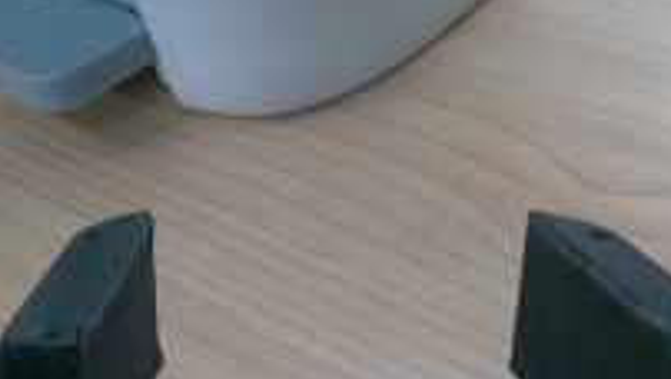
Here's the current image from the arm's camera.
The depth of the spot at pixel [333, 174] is 0.194 m.
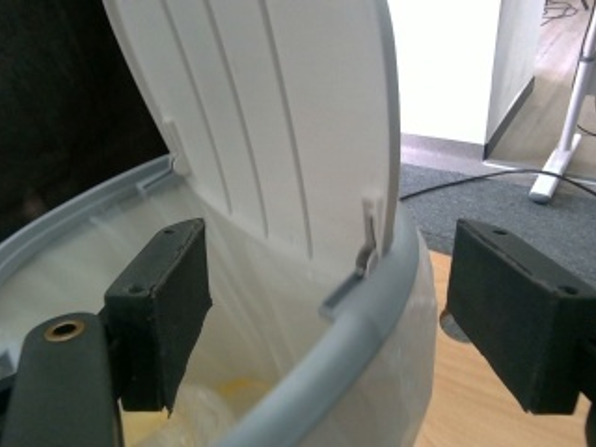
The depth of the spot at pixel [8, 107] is 1.117 m.
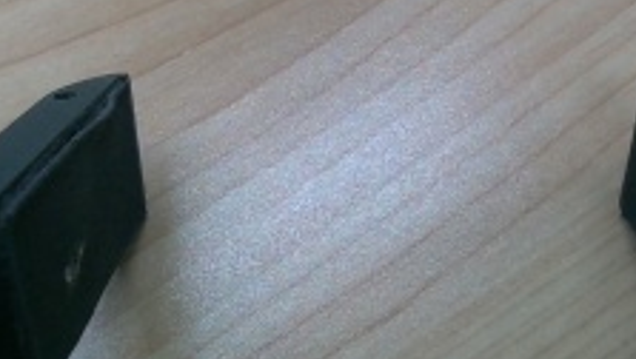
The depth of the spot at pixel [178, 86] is 0.114 m.
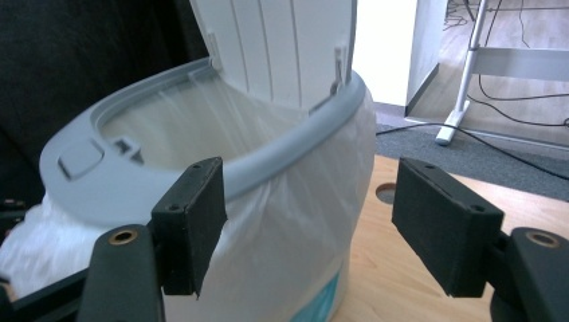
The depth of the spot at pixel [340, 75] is 0.187 m.
